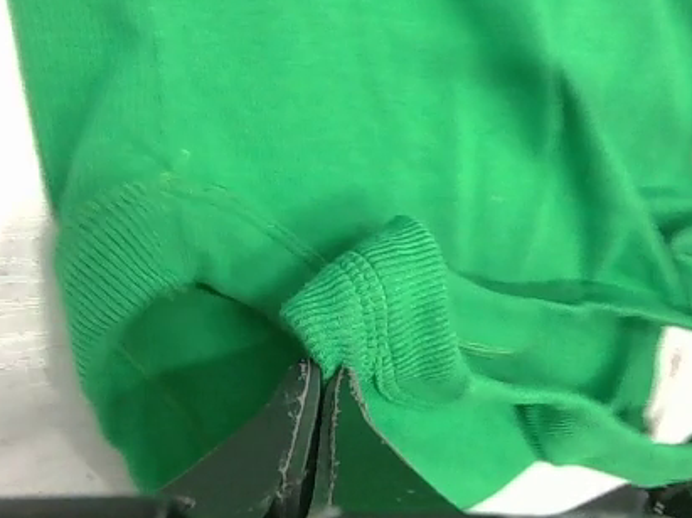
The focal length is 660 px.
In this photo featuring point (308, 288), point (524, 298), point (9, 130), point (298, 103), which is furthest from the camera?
point (524, 298)

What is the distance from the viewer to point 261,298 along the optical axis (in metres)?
0.167

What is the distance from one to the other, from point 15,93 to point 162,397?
74 mm

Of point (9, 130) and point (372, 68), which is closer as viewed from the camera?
point (9, 130)

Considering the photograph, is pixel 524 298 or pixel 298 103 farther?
pixel 524 298

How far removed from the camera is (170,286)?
0.502ft

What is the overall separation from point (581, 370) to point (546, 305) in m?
0.049

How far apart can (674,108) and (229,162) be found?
215mm

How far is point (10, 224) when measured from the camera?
139 millimetres

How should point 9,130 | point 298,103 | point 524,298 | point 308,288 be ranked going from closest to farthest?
point 9,130
point 308,288
point 298,103
point 524,298

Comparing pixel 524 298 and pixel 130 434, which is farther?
pixel 524 298

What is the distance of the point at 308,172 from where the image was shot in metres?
0.182

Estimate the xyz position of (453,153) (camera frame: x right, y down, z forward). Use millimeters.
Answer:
(34, -33, 215)

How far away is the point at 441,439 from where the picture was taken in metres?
0.217

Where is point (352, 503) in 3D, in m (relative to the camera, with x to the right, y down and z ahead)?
(0.001, 0.028, 0.073)

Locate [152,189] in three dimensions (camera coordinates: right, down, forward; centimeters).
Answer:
(-4.4, -1.6, 15.0)

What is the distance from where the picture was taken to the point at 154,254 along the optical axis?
14.8cm

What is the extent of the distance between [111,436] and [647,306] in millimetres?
215

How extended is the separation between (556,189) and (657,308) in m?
0.072

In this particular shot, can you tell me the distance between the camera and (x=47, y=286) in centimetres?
14.5

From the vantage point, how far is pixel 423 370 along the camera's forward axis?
0.599 feet

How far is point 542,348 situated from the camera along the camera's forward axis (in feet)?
0.825

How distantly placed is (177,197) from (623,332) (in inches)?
8.27
